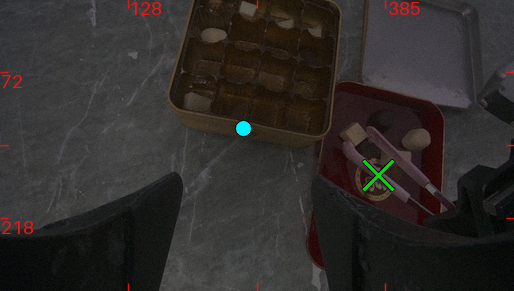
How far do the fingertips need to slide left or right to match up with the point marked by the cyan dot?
1.1 centimetres left.
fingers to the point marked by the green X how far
22.8 centimetres.
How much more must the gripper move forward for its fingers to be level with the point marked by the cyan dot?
12.6 centimetres.
